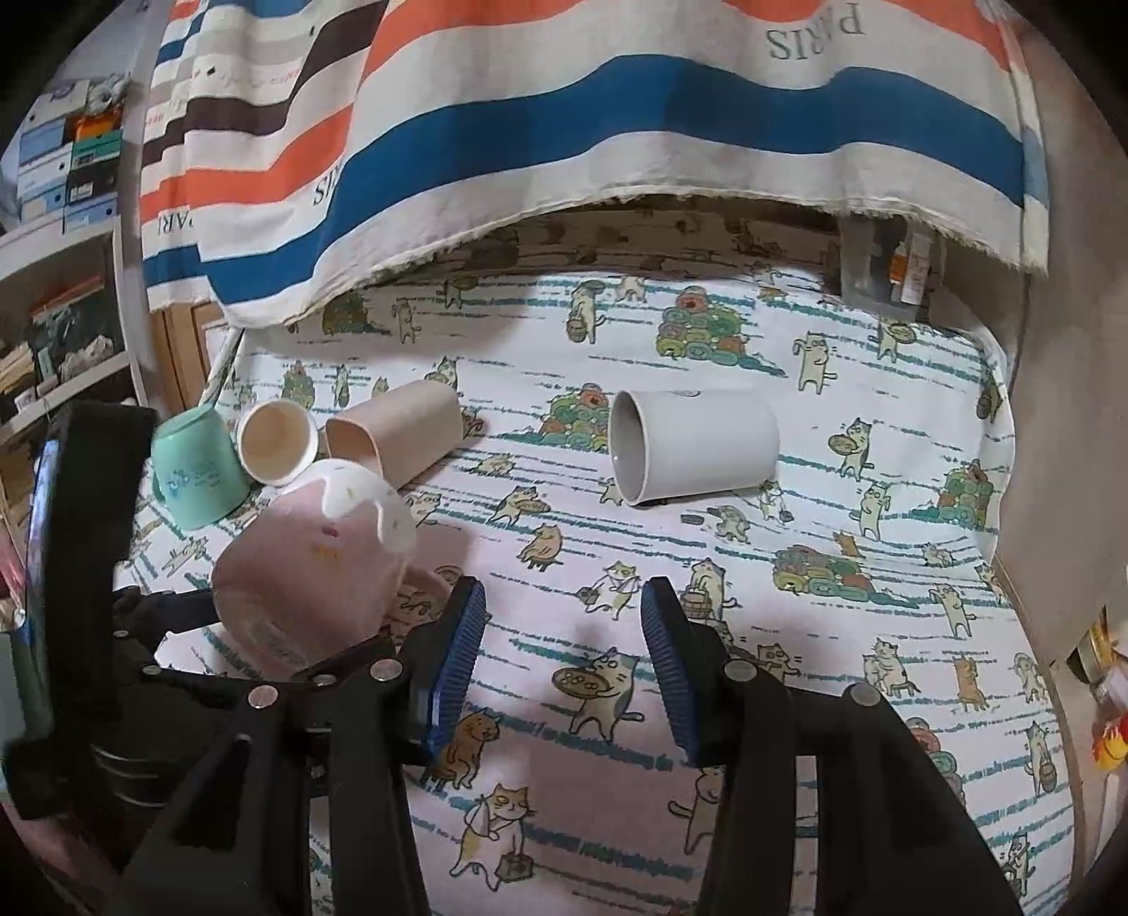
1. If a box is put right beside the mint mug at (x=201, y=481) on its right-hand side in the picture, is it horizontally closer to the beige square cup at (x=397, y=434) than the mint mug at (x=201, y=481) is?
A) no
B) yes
B
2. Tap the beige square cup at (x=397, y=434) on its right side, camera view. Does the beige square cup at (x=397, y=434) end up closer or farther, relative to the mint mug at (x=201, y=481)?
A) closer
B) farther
A
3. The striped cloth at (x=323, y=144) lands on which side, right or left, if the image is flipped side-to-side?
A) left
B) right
B
